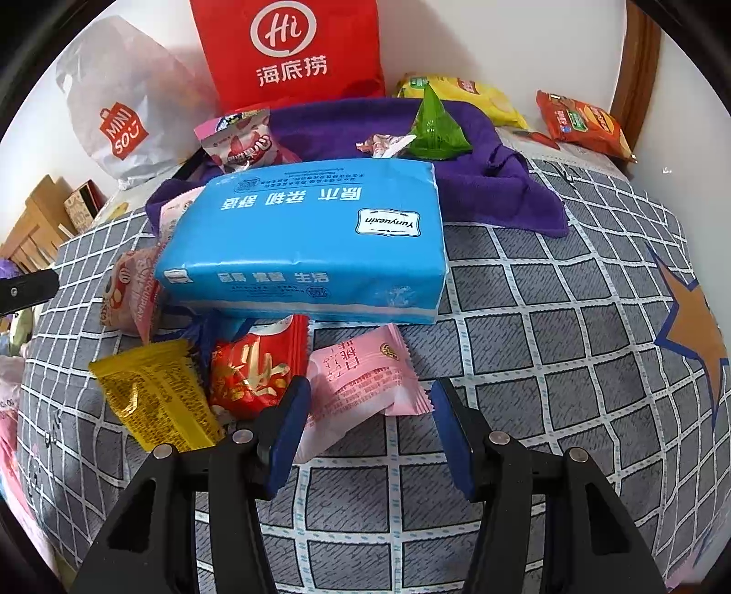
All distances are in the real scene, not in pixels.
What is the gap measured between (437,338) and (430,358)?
0.01 metres

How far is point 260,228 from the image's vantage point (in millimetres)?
122

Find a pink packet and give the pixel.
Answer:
(362, 379)

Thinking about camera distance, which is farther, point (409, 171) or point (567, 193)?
point (567, 193)

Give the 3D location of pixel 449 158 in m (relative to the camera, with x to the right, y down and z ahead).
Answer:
(0.075, -0.146, 0.234)

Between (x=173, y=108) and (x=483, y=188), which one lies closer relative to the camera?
(x=483, y=188)

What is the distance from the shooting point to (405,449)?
0.12 meters

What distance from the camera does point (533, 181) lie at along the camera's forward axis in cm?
16.8

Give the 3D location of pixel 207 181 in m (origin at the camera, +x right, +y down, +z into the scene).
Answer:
(-0.181, -0.143, 0.247)

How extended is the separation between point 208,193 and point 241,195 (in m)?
0.03

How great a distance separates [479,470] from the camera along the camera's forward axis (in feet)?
0.21

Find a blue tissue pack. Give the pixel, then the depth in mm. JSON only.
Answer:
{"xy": [315, 242], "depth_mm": 116}

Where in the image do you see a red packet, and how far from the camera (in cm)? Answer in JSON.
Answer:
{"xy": [252, 370], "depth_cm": 11.7}

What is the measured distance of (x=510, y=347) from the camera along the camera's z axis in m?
0.14

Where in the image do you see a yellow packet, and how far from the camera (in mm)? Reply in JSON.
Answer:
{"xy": [154, 398], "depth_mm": 84}

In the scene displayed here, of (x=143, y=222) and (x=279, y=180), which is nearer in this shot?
(x=279, y=180)

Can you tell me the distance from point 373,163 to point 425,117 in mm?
135

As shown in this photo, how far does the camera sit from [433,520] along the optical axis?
97 mm

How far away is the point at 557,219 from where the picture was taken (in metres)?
0.18

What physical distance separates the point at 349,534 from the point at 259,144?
0.911ft

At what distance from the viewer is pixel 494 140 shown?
0.20 meters
